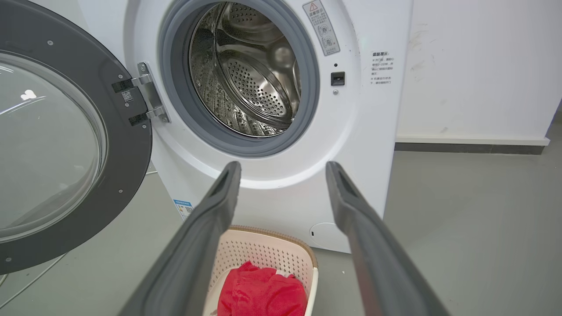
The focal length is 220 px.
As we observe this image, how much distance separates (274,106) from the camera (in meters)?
0.839

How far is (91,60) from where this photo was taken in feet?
1.266

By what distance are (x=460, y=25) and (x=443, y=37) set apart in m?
0.058

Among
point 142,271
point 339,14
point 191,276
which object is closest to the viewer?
point 191,276

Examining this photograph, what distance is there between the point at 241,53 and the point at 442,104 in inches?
31.69

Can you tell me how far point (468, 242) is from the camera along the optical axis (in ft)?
1.920

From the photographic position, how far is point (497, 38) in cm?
68.9

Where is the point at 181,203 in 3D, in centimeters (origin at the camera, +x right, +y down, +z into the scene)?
(-31.0, 15.0, 68.9)

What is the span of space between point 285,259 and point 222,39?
753 millimetres

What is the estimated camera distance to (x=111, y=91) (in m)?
0.421

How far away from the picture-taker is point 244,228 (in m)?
0.550

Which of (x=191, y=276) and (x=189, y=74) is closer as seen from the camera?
(x=191, y=276)

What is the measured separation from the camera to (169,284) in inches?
2.23

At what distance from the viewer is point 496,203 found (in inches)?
26.60

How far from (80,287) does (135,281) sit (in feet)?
0.632

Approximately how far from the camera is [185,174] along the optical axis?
599 mm

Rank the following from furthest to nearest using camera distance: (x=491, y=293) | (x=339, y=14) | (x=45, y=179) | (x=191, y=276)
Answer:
(x=491, y=293)
(x=45, y=179)
(x=339, y=14)
(x=191, y=276)

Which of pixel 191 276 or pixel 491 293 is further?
pixel 491 293

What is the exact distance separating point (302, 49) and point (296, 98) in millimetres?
449

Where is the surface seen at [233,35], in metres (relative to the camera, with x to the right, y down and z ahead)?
(-0.160, -0.427, 0.758)

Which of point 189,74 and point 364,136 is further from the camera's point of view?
point 189,74

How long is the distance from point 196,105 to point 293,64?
379 millimetres

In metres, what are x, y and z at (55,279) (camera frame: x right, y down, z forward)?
(-0.740, 0.409, 0.673)
